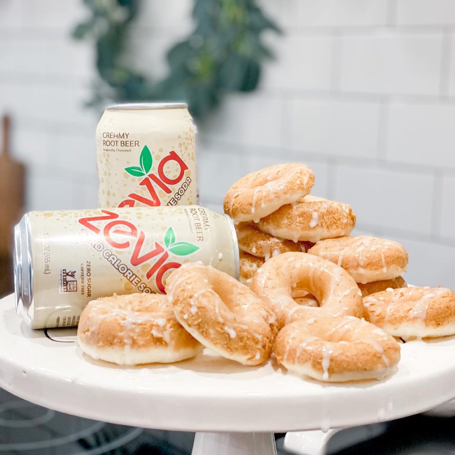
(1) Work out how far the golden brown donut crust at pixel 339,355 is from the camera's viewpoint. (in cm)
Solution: 55.3 cm
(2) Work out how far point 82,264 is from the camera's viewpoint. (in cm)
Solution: 62.6 cm
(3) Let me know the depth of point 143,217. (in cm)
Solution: 65.2 cm
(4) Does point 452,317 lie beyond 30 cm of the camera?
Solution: Yes
